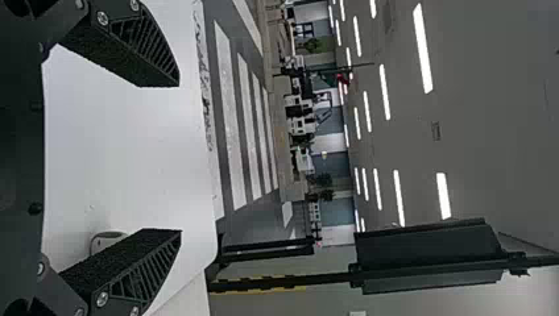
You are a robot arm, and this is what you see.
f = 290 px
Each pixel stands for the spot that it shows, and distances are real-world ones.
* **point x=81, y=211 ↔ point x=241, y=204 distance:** 3.3 m
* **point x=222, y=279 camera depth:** 2.4 m
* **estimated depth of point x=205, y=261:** 0.6 m
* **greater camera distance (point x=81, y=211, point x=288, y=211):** Point x=288, y=211
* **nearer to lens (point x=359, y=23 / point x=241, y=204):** Point x=241, y=204
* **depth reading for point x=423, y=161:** 4.6 m
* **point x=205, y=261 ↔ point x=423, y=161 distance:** 4.7 m
